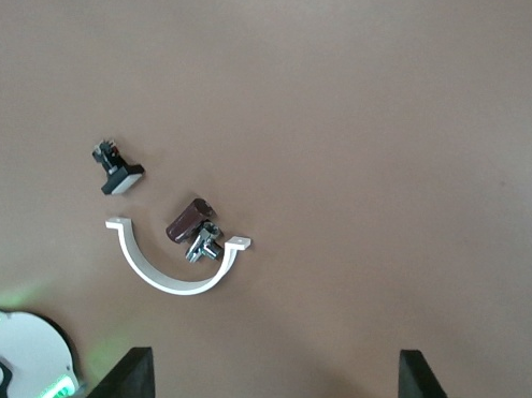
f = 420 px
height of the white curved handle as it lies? 2.3 cm.
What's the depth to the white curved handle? 56.7 cm.
